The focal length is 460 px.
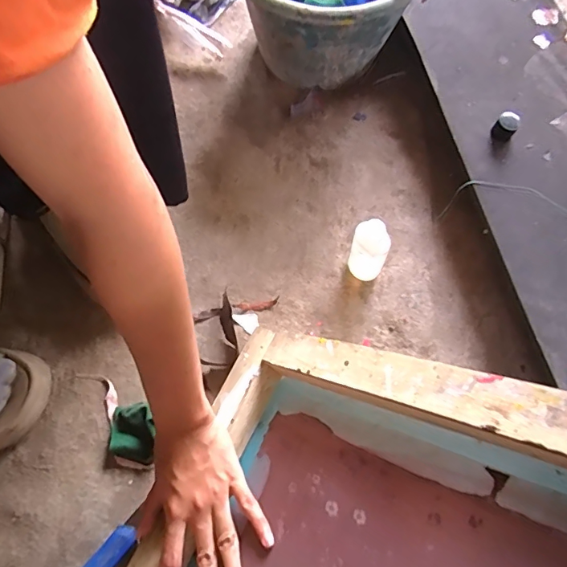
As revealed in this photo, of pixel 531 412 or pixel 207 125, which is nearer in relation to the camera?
pixel 531 412

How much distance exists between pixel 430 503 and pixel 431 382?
81 millimetres

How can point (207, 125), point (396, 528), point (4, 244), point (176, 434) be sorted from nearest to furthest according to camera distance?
1. point (396, 528)
2. point (176, 434)
3. point (4, 244)
4. point (207, 125)

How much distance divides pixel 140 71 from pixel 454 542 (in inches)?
15.50

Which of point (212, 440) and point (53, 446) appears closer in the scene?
point (212, 440)

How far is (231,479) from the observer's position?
39.7cm

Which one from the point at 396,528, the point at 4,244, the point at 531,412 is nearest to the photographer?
the point at 531,412

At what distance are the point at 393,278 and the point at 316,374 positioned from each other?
0.185 metres

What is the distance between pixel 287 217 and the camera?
1.803 ft

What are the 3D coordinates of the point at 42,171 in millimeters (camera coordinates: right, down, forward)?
(-117, -55, 222)

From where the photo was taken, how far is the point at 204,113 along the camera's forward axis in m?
0.600

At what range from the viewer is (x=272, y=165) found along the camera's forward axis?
0.573 m

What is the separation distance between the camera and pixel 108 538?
0.429 metres

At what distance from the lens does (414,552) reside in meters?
0.304

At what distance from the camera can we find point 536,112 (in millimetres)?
539

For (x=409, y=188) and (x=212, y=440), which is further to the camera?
(x=409, y=188)

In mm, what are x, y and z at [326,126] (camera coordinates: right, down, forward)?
(57, -207, 601)

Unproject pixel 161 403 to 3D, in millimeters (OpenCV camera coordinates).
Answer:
(-101, 99, 374)

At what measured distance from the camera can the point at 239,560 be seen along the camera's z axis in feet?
1.226

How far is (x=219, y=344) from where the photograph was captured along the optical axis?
0.494 metres

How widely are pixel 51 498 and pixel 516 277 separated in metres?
0.521

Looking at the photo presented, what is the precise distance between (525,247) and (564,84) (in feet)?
0.749

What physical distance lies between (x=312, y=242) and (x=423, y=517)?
1.034ft
